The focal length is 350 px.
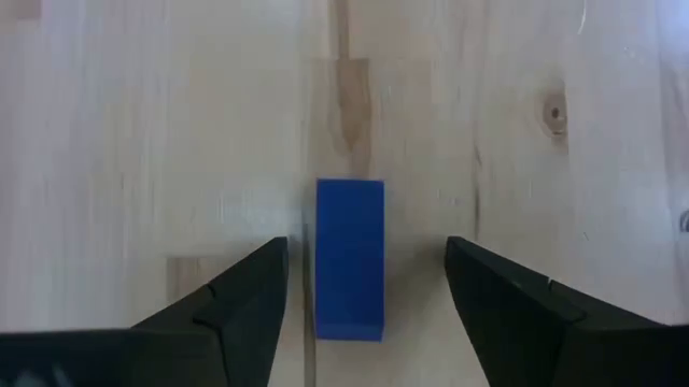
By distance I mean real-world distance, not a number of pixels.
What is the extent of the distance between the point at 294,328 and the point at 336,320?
1.5cm

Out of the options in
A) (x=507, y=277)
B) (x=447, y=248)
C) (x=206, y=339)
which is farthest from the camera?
(x=447, y=248)

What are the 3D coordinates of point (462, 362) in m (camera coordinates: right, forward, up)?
(0.037, 0.108, -0.053)

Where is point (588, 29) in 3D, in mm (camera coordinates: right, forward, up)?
(83, 116, 54)

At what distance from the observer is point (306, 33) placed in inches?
4.57

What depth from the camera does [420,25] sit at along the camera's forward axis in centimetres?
11.6

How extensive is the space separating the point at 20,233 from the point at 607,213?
18.8 cm

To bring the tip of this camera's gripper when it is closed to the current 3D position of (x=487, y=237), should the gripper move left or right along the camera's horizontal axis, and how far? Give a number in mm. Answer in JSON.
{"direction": "right", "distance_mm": 35}

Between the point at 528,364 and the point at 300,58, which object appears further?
the point at 300,58

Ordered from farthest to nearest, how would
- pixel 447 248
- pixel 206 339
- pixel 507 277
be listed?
pixel 447 248, pixel 507 277, pixel 206 339

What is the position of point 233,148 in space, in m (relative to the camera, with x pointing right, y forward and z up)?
(-0.035, 0.113, 0.013)

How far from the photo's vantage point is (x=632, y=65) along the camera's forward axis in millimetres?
116

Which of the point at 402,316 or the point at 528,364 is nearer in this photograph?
the point at 528,364

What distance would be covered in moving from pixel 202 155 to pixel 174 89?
2.4cm

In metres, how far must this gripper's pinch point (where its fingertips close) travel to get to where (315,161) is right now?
0.034

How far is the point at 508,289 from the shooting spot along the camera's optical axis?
0.074 meters

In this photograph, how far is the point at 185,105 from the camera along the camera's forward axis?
4.49 inches

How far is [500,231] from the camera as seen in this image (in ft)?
0.364

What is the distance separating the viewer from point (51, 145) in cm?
11.3

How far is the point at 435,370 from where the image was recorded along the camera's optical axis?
0.352 feet

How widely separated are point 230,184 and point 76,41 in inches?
2.82

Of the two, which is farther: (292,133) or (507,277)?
(292,133)

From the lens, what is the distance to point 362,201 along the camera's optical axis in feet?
0.346

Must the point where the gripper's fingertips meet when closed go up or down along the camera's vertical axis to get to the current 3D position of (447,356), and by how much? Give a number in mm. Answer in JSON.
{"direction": "down", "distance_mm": 33}

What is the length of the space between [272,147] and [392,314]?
2.55 inches

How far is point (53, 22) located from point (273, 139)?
3.34 inches

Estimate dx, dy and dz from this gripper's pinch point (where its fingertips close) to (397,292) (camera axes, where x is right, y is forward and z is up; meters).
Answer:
(0.007, 0.000, -0.013)
